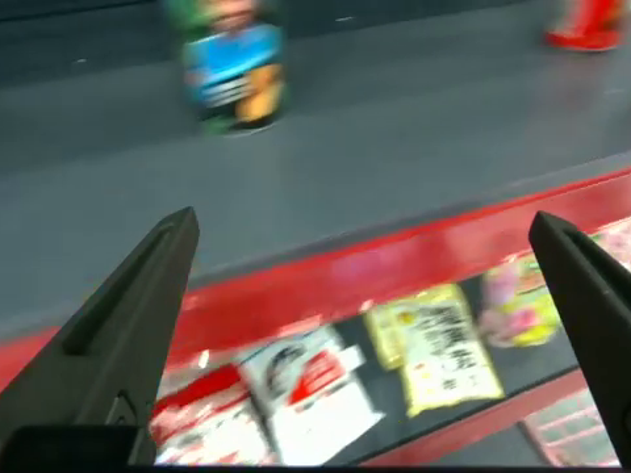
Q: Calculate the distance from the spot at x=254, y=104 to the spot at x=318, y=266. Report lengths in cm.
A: 14.4 cm.
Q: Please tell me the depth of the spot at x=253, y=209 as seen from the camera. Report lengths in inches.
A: 10.4 in.
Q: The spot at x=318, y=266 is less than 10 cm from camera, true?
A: No.
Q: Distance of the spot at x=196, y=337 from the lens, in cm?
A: 22.9 cm.
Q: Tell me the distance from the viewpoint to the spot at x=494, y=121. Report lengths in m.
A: 0.321 m.
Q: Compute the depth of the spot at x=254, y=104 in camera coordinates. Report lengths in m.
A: 0.315 m.
